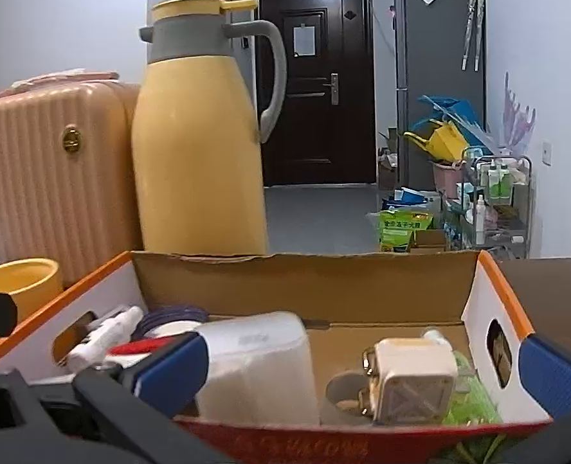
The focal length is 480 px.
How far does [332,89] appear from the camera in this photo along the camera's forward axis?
4.52 metres

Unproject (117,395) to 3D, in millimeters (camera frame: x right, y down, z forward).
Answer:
(-31, 29, 80)

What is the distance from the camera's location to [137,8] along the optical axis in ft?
8.28

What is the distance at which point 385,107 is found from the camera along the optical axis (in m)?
4.42

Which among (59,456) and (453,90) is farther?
(453,90)

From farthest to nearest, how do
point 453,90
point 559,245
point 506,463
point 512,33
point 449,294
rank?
point 453,90 → point 512,33 → point 559,245 → point 449,294 → point 506,463

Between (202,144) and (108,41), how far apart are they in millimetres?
2601

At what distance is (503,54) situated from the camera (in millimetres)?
2170

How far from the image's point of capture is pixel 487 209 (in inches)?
74.71

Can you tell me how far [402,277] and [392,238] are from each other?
233.2 centimetres

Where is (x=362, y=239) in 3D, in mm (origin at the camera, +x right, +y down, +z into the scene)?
(524, 51, 3224)

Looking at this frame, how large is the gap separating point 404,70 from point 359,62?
1732mm

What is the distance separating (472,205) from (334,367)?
1860 millimetres

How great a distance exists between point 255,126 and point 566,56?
137.0 cm

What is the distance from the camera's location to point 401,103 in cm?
286.9

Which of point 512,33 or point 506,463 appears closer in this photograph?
point 506,463

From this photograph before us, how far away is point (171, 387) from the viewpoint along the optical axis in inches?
4.37

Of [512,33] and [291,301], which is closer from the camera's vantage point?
[291,301]

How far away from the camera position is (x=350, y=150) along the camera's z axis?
4.62 meters

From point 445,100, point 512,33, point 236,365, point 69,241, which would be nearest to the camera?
point 236,365

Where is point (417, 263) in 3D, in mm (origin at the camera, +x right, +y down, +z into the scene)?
(110, 26, 390)

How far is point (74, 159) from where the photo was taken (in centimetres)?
47.2

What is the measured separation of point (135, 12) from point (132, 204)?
249.3 centimetres
